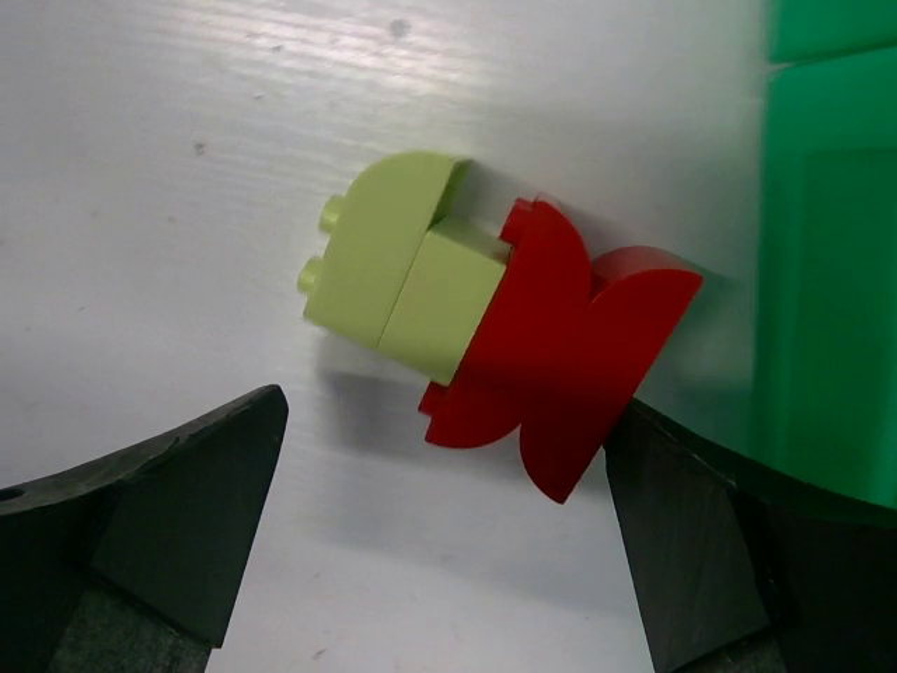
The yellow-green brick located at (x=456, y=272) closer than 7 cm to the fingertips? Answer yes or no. Yes
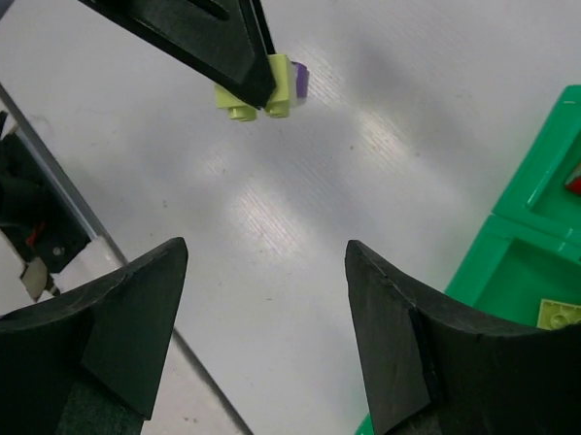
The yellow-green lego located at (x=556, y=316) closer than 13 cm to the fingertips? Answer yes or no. No
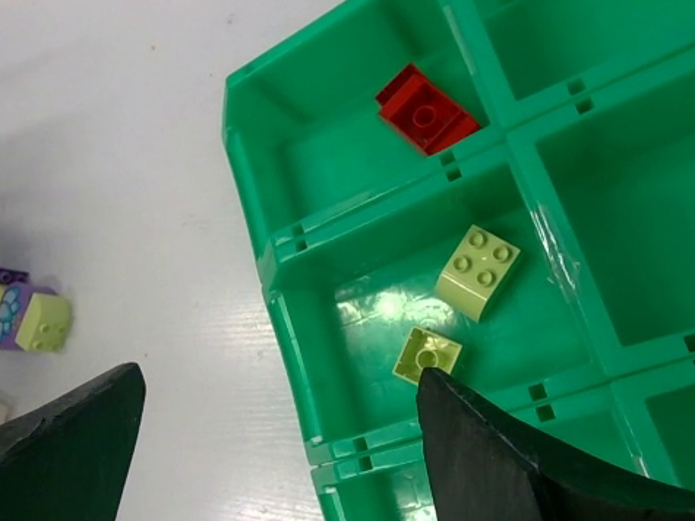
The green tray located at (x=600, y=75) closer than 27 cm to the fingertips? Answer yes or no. Yes
